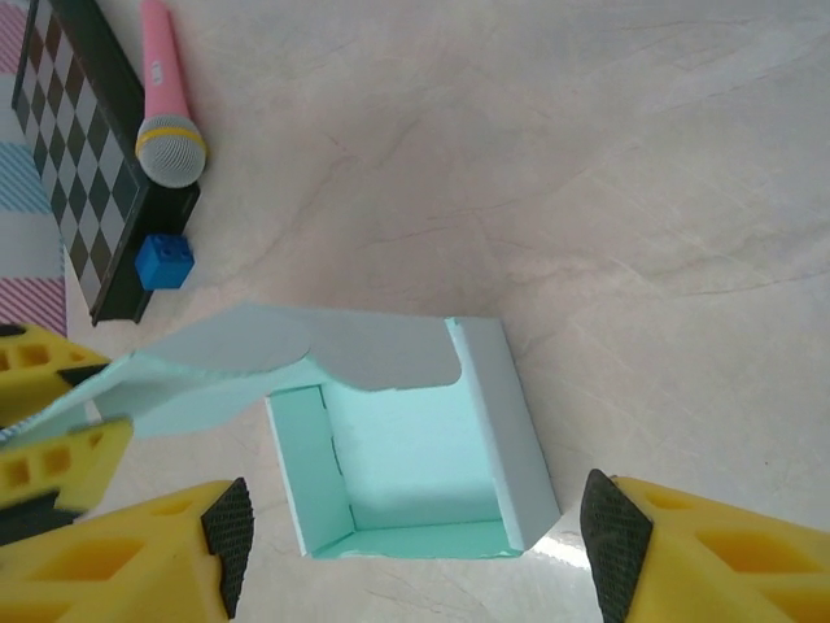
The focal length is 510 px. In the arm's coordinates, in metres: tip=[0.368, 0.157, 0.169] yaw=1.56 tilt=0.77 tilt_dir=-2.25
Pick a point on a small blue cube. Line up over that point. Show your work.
Small blue cube: at (165, 260)
Going straight down, the gripper lands at: (641, 388)
Offset right in the picture ≈ -0.371 m
Offset up in the picture ≈ 0.078 m
Picture right, in the arm's axes = (cos(yaw), sin(yaw)) = (cos(1.56), sin(1.56)) = (0.011, 1.000)
Picture up, in the arm's axes = (-sin(yaw), cos(yaw)) = (-1.000, 0.011)
Move = offset right × picture right + offset up × picture up = -0.371 × (0.011, 1.000) + 0.078 × (-1.000, 0.011) = (-0.082, -0.370) m
New position = tip + move = (0.368, 0.157) + (-0.082, -0.370) = (0.286, -0.213) m
Distance to move = √((-0.082)² + (-0.370)²) = 0.379 m
Already lined up (within 0.02 m)? 0.379 ≥ 0.02, so no
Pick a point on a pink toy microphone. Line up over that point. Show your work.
Pink toy microphone: at (171, 149)
Going straight down, the gripper lands at: (641, 388)
Offset right in the picture ≈ -0.332 m
Offset up in the picture ≈ 0.160 m
Picture right, in the arm's axes = (cos(yaw), sin(yaw)) = (cos(1.56), sin(1.56)) = (0.011, 1.000)
Picture up, in the arm's axes = (-sin(yaw), cos(yaw)) = (-1.000, 0.011)
Move = offset right × picture right + offset up × picture up = -0.332 × (0.011, 1.000) + 0.160 × (-1.000, 0.011) = (-0.164, -0.330) m
New position = tip + move = (0.368, 0.157) + (-0.164, -0.330) = (0.204, -0.173) m
Distance to move = √((-0.164)² + (-0.330)²) = 0.369 m
Already lined up (within 0.02 m)? 0.369 ≥ 0.02, so no
